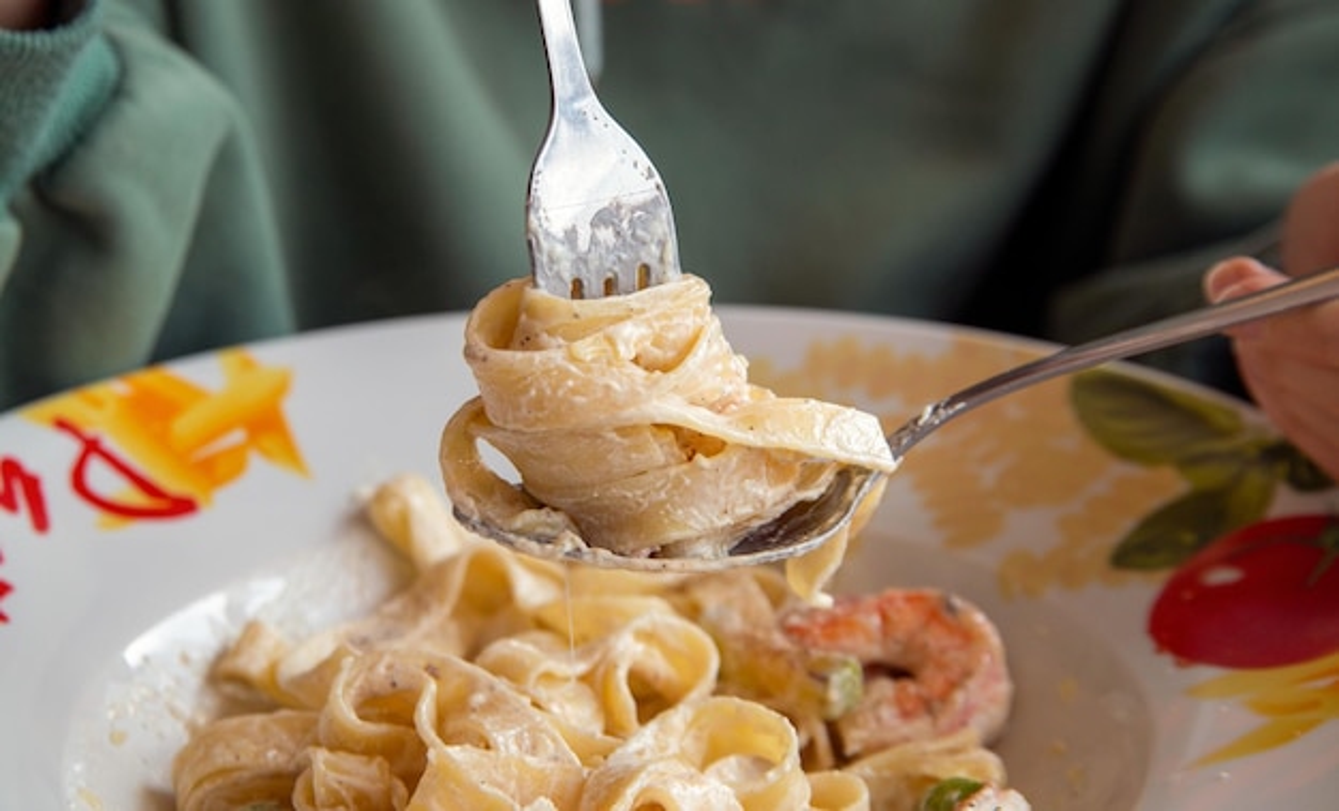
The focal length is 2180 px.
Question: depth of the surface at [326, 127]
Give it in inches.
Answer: 18.1 in

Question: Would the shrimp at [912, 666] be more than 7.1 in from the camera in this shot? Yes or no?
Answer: yes

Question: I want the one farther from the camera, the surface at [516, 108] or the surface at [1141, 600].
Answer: the surface at [516, 108]

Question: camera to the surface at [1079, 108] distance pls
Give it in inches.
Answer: 19.4 in

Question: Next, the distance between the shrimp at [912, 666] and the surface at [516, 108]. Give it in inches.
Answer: 6.7 in

